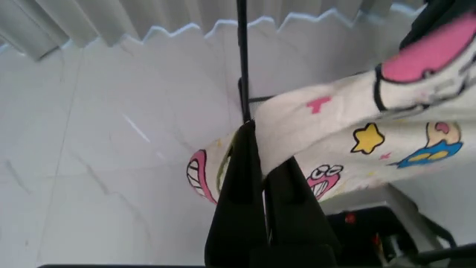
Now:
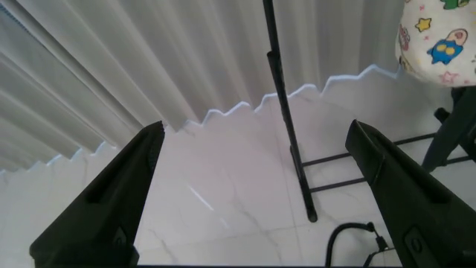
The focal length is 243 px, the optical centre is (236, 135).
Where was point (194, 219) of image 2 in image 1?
[127, 145]
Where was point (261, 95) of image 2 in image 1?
[214, 20]
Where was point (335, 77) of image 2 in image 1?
[295, 14]
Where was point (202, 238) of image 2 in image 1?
[135, 165]
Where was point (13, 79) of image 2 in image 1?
out of view
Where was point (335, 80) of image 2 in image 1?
[295, 18]
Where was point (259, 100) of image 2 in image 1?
[212, 25]
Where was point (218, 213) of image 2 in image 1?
[154, 141]
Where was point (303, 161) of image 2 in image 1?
[250, 96]
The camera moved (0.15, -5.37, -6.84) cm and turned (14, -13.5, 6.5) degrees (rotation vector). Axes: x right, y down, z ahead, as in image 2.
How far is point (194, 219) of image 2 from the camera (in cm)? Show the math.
Match in image 1: (127, 145)
Lens distortion: small
Without the rotation = (127, 145) rotated by (-14, 13.5, -6.5) degrees = (192, 212)
Parallax in y = 212 - 219 = -7 px, too small to triangulate
Depth ~ 121.0 cm
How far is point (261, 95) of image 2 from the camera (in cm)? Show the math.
Match in image 1: (214, 20)
Lens distortion: small
Without the rotation = (214, 20) rotated by (-14, 13.5, -6.5) degrees = (262, 86)
Parallax in y = 86 - 95 = -9 px, too small to triangulate
Depth ~ 152.1 cm
